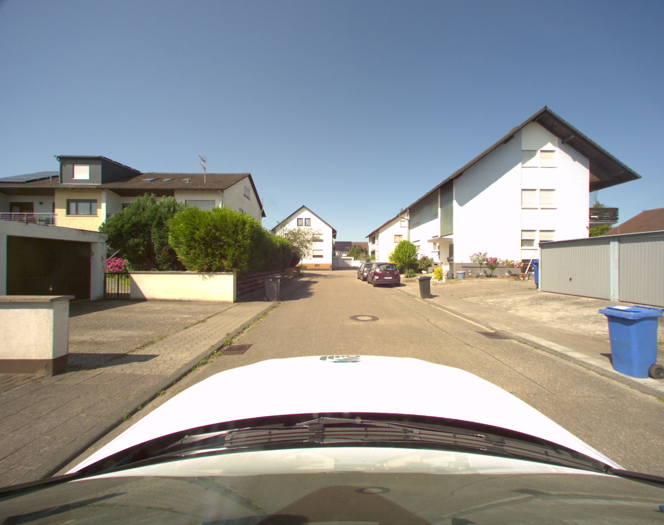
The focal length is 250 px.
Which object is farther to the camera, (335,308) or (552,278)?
(552,278)

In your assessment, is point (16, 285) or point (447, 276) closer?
point (16, 285)

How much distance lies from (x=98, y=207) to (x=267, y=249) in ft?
73.8

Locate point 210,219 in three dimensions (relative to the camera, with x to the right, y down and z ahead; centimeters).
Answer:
(-447, -144, 881)

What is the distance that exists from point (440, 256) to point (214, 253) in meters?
17.0

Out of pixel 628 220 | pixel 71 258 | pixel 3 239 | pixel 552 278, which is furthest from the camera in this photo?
pixel 628 220

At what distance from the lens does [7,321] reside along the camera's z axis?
3.32 metres

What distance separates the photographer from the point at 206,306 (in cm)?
853

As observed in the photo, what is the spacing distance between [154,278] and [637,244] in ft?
51.8

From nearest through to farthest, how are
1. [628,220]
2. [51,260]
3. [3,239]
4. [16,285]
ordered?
[3,239], [16,285], [51,260], [628,220]

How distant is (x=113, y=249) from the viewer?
1096 centimetres

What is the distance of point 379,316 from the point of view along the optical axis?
6944mm

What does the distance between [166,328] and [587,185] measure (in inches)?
977

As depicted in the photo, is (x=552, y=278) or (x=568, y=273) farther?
(x=552, y=278)

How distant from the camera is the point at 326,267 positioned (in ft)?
146

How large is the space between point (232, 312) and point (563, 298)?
1124 cm

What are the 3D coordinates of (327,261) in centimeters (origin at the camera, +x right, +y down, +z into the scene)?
(-157, 7, 4434)

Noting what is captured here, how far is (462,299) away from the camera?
33.8ft

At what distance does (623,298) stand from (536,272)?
3.85 metres

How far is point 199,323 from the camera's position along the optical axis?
20.8 feet

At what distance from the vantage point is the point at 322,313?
7389 millimetres

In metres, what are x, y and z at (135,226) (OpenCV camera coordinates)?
(-8.35, -1.41, 10.30)

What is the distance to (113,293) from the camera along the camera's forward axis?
10866 mm
